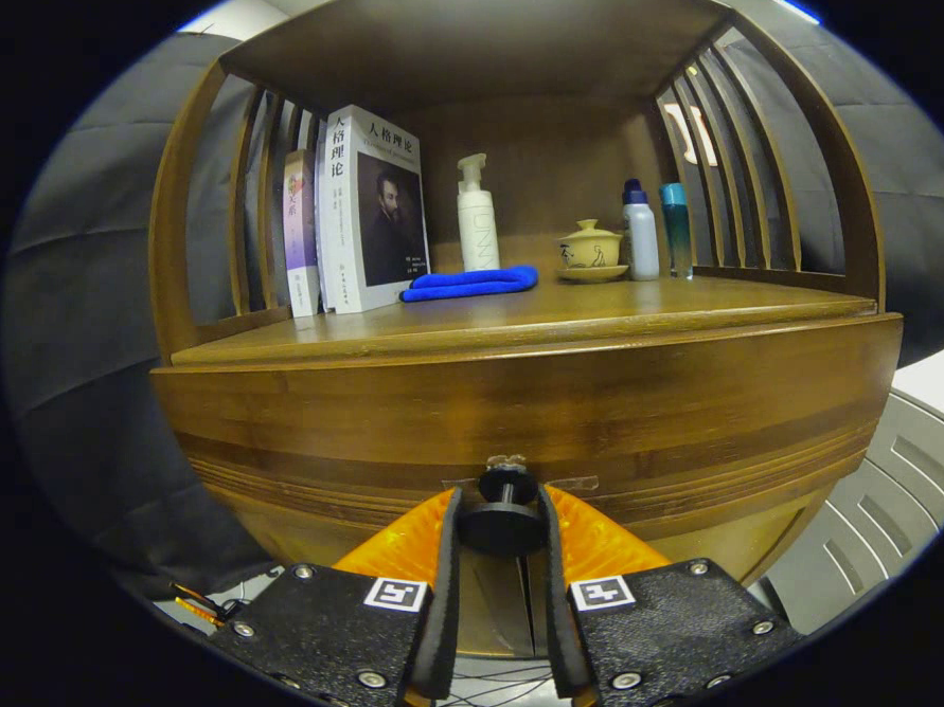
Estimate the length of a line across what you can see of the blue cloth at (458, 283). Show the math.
Physical span: about 13.6 cm
Edge pixels: (408, 289), (537, 276)
Apparent span = sqrt((537 - 408)^2 + (289 - 276)^2) = 130 px
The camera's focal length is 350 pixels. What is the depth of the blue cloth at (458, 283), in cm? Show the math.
Depth = focal length * physical span / apparent span = 350 * 13.6 / 130 = 36.6 cm
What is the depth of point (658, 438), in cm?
14.6
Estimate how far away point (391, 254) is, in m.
0.35
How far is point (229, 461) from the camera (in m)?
0.18
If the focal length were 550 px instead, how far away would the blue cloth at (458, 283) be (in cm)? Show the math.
Depth = focal length * physical span / apparent span = 550 * 13.6 / 130 = 57.5 cm
